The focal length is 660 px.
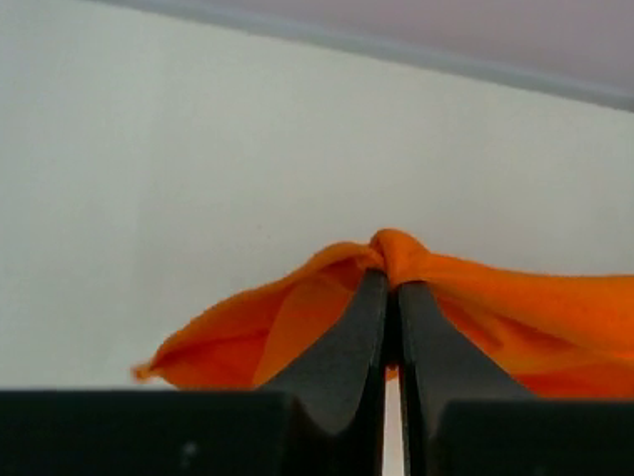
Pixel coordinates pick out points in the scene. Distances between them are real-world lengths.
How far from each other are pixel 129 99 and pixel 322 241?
24.0 centimetres

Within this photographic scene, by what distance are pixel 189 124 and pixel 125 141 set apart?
63 mm

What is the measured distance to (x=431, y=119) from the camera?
2.457ft

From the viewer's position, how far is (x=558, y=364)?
164 mm

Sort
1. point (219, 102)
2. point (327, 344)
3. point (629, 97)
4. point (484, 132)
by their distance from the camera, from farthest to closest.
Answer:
point (629, 97) → point (484, 132) → point (219, 102) → point (327, 344)

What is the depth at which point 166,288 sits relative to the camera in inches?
24.14

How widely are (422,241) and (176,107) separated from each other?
0.29 metres

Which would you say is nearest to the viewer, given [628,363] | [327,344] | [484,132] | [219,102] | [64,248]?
[327,344]

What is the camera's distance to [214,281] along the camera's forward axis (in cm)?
62.5

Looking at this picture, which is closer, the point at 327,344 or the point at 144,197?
the point at 327,344

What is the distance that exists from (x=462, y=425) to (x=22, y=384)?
586mm

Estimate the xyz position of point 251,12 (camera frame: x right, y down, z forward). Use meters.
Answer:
(-0.073, -0.254, 0.740)

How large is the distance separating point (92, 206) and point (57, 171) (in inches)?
1.85

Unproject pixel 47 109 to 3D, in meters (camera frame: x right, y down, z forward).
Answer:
(-0.255, -0.124, 0.656)

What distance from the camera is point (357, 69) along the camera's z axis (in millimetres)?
755

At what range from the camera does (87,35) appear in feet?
2.29

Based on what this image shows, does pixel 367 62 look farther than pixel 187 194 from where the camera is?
Yes

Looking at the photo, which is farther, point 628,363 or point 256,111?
point 256,111

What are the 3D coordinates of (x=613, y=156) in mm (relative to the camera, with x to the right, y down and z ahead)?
(376, -103, 789)

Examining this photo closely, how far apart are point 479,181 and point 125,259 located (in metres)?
0.38

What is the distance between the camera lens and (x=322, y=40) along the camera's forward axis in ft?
2.50

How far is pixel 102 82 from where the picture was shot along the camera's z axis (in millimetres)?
679

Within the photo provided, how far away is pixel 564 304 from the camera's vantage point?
15.4cm
